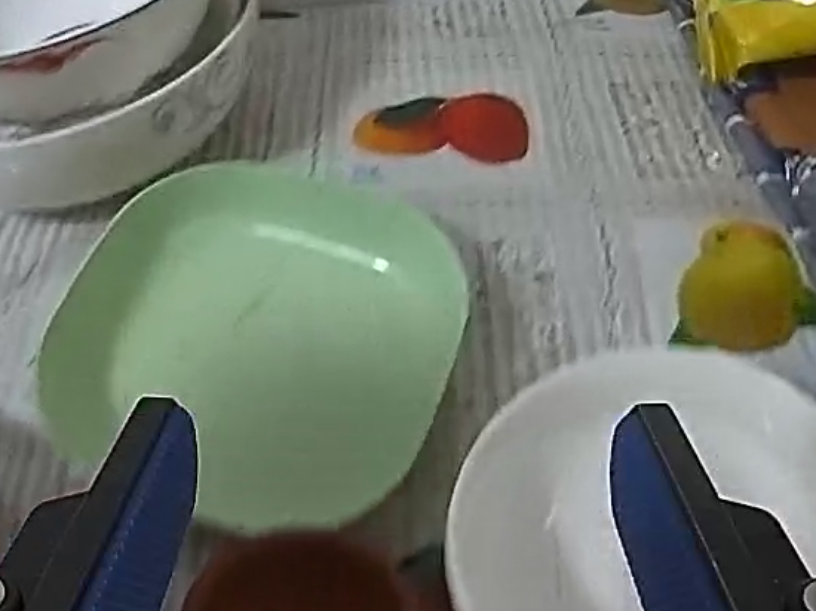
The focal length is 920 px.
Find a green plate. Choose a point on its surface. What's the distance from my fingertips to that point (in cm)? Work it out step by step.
Where the fingertips would meet: pixel (412, 440), depth ≈ 12.9 cm
Green plate: pixel (282, 304), depth ≈ 35.7 cm
Forward = object depth - fingertip depth = 35.7 - 12.9 = 22.8 cm
Right of the fingertips ≈ -4.9 cm
Down from the fingertips ≈ 0.9 cm
Straight-line distance = sqrt(forward^2 + right^2 + down^2) = sqrt(22.8^2 + (-4.9)^2 + 0.9^2) = 23.3 cm
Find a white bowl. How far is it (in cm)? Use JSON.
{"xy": [117, 150], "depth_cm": 36.0}
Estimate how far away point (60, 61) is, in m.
0.345
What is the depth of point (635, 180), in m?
0.408
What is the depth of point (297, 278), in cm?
36.7
